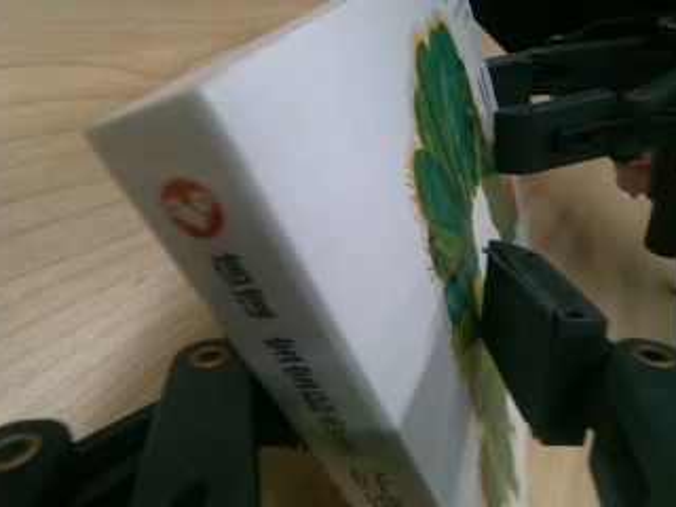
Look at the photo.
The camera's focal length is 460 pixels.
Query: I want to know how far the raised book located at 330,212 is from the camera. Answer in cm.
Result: Looks like 5.7 centimeters.
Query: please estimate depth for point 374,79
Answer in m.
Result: Around 0.072 meters.
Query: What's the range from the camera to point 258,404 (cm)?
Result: The depth is 6.9 centimeters.
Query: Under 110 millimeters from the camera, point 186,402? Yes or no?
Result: Yes
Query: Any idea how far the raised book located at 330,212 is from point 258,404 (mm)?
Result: I'd say 32 millimeters.
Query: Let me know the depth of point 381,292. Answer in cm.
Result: About 6.5 centimeters from the camera.
